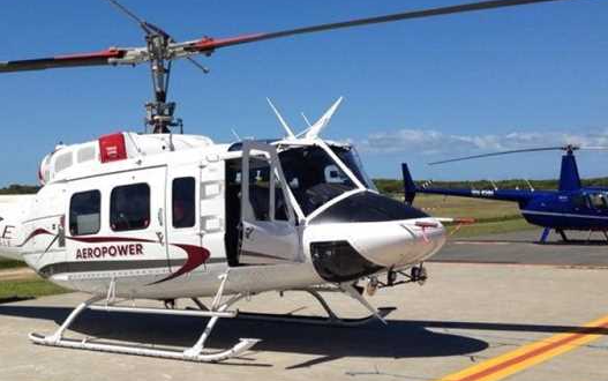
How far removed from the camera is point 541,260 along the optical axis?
22.2 metres

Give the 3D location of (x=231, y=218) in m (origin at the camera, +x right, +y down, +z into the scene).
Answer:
(-0.93, 0.36, 9.81)

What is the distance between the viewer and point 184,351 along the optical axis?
9.45 m

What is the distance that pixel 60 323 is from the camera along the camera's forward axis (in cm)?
1274

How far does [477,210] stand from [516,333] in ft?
210

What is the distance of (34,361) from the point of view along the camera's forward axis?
379 inches

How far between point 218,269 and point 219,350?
1.19 metres

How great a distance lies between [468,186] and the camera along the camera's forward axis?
33047 millimetres

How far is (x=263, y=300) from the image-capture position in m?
14.8

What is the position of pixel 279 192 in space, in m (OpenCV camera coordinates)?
(-0.30, 0.02, 9.60)

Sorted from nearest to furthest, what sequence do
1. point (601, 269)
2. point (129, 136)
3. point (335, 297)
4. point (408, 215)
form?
point (408, 215) < point (129, 136) < point (335, 297) < point (601, 269)

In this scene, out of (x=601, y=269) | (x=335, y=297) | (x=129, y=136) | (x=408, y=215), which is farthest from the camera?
(x=601, y=269)

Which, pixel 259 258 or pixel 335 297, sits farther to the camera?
pixel 335 297

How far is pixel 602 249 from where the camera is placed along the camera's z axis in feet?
83.5

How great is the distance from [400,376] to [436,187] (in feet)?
78.6

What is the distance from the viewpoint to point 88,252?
11047 millimetres

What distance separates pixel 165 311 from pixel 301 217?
2345 mm

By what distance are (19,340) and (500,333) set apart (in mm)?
6907

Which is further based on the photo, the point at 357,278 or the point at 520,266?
the point at 520,266

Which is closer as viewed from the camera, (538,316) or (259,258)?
(259,258)

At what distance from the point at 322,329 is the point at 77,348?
3.58 m

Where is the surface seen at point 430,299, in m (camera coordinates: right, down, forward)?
(2.35, 2.02, 14.68)

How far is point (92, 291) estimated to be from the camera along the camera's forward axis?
451 inches
